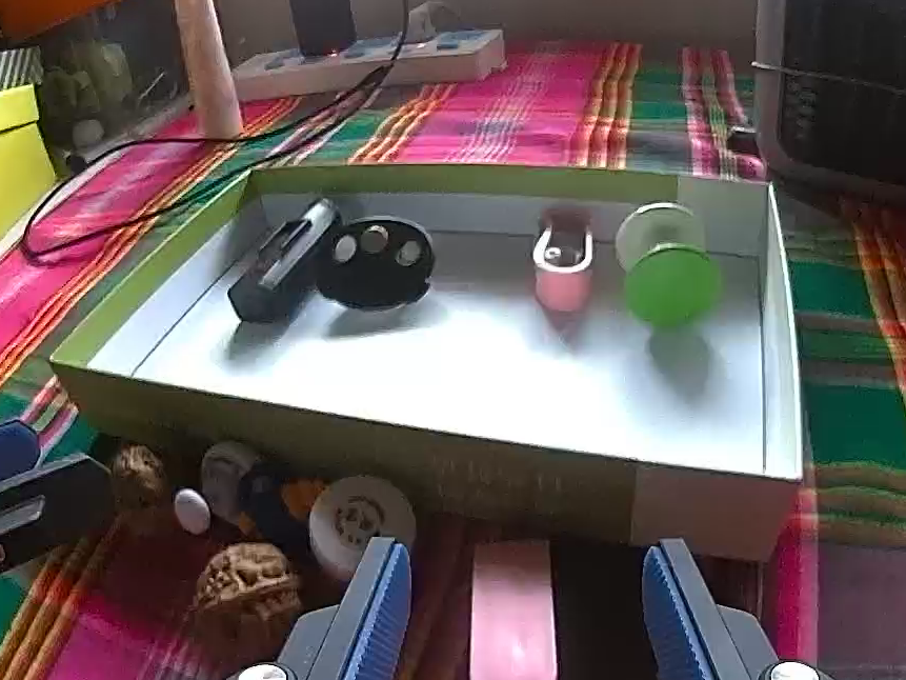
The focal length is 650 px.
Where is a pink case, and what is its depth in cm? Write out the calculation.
Pixel: (510, 662)
Edges: (470, 646), (555, 646)
Size in the image = 555 − 470 = 85 px
Actual size ≈ 1.7 cm
Distance = focal length × actual size / size in the image = 650 × 1.7 / 85 = 13.0 cm
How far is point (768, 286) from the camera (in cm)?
21.4
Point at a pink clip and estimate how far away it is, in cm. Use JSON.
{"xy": [563, 258], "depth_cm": 23.4}
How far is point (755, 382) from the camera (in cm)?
20.2
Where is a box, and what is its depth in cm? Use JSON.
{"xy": [598, 424], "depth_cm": 19.7}
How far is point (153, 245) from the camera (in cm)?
31.8
